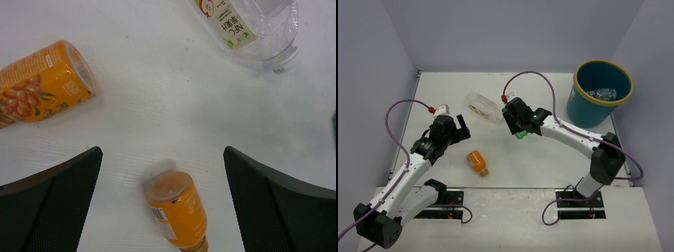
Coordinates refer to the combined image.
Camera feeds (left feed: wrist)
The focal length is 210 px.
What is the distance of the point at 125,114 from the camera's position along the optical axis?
10.69 inches

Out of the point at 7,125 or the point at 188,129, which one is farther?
the point at 188,129

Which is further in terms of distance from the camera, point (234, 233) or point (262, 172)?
point (234, 233)

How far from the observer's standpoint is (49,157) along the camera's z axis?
248mm

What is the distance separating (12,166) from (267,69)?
382 mm

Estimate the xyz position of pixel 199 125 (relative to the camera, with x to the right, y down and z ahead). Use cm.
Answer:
(4.1, -0.3, 30.2)

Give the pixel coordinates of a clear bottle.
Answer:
(246,26)

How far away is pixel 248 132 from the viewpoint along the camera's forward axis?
327mm

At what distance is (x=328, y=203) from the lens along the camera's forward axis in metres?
0.050

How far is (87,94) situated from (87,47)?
0.281 feet

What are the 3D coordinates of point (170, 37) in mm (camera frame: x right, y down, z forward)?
(-1, -126, 284)

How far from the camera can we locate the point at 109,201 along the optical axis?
271 millimetres

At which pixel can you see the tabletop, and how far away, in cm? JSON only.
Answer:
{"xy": [158, 105], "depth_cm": 28.3}

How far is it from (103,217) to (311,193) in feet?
0.863

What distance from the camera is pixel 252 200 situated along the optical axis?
0.325 ft

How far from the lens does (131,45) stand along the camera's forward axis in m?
0.270

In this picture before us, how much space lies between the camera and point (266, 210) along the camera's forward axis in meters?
0.084

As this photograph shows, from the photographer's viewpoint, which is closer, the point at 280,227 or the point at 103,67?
the point at 280,227

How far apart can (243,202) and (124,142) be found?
0.629ft
